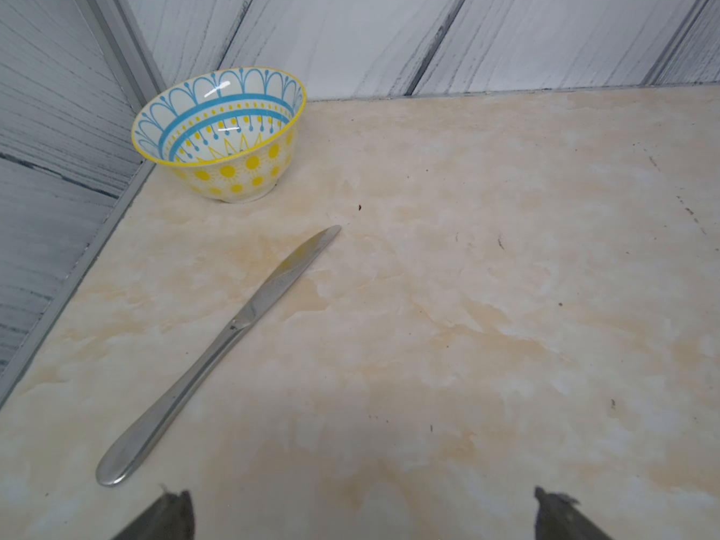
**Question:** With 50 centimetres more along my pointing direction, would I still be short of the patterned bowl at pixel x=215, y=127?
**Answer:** No.

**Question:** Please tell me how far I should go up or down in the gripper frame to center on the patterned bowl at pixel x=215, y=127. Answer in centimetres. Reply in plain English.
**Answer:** The up/down offset of the patterned bowl at pixel x=215, y=127 from the tool axis, in the gripper's own frame, is 7.3 centimetres up.

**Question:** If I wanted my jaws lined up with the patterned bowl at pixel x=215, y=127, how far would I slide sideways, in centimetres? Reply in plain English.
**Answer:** Seen from the wrist camera, the patterned bowl at pixel x=215, y=127 is offset from the fingertips by 10.9 centimetres left.

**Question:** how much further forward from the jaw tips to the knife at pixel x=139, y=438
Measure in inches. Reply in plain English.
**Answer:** The axial distance from the jaws to the knife at pixel x=139, y=438 is 2.6 inches.

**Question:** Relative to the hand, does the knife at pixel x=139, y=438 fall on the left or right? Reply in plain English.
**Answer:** From the hand's current position, the knife at pixel x=139, y=438 is to the left.

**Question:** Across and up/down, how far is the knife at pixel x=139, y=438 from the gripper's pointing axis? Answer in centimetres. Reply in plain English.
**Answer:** In the end effector's frame, pointing the fingers straight at the knife at pixel x=139, y=438 calls for a shift of 10.1 centimetres left and 4.6 centimetres down.

